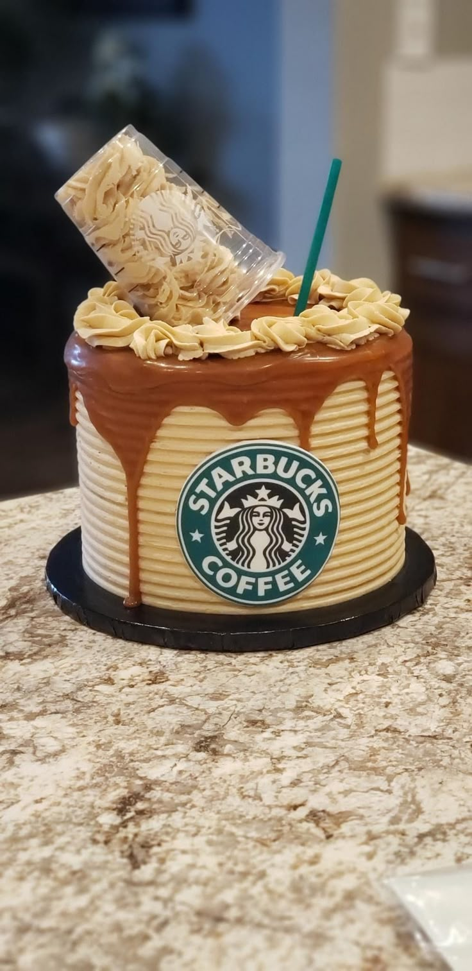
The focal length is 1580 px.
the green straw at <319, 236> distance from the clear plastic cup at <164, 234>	10.4 centimeters.
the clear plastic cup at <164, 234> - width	8.1 centimeters.
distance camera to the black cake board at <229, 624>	101.8 centimeters.
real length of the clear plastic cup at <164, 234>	13.9 centimeters.
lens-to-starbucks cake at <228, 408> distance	98.5 centimeters.
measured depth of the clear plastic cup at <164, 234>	101.6 centimeters.
